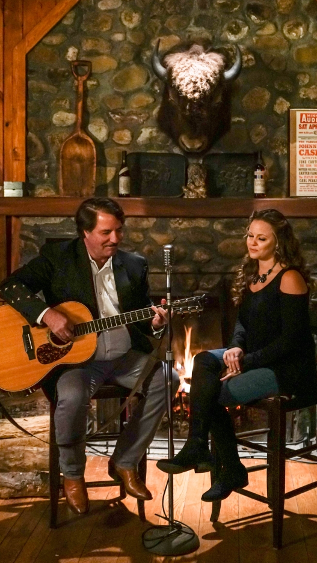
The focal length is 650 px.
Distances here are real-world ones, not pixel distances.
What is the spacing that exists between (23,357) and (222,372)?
0.86 meters

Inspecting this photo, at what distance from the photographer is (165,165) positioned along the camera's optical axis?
4.07 m

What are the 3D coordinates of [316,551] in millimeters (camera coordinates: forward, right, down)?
(2504, 607, 1039)

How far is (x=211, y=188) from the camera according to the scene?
4.08 m

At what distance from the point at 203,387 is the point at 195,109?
195 cm

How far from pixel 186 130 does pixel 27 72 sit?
1060mm

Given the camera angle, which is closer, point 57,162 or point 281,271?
point 281,271

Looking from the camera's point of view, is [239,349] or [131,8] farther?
[131,8]

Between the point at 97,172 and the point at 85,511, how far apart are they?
218cm

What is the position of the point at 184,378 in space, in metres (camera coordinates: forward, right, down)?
(3.98, 0.16, 0.59)

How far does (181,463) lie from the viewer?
253 cm

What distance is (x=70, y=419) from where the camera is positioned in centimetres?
266

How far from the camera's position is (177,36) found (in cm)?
405

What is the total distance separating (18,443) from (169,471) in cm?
106

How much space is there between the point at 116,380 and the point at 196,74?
1.97 m

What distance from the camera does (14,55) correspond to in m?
4.10

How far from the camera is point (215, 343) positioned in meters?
4.09

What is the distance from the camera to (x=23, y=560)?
7.93 feet

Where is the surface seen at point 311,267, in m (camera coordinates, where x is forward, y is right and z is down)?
(3.96, 0.93, -0.08)

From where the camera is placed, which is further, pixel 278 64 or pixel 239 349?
pixel 278 64

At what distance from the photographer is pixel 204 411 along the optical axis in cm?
263
